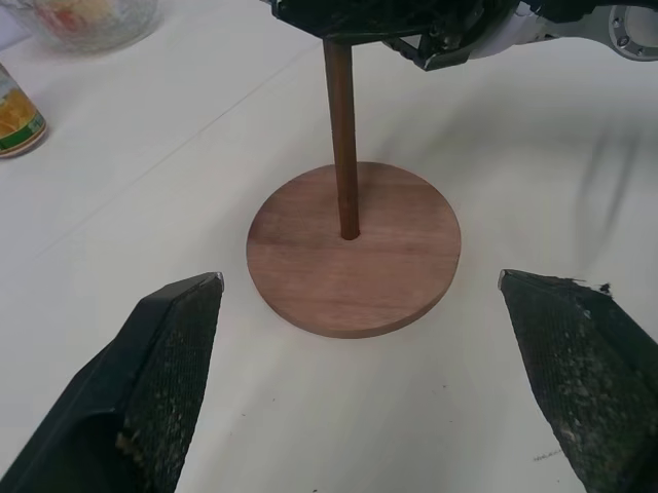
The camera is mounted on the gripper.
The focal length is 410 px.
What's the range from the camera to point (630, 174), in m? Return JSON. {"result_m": 0.272}
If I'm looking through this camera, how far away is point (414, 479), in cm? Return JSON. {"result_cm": 17.9}
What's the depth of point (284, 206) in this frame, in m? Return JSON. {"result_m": 0.280}
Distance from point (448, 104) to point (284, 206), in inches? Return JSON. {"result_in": 6.7}
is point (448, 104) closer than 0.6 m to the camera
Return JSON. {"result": true}
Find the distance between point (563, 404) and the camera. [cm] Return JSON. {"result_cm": 7.7}
